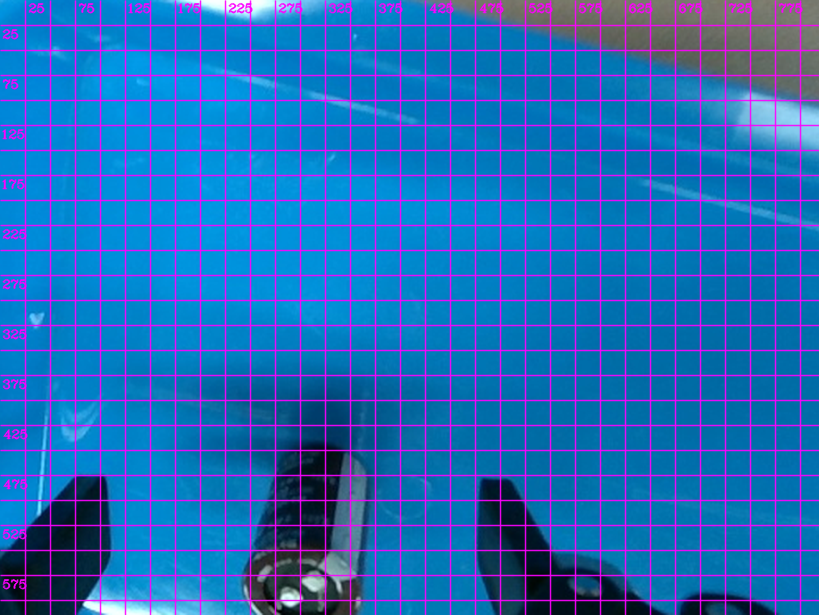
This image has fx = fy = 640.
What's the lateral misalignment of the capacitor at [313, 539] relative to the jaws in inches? right 0.2 inches
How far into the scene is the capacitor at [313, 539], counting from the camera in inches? 6.1 inches
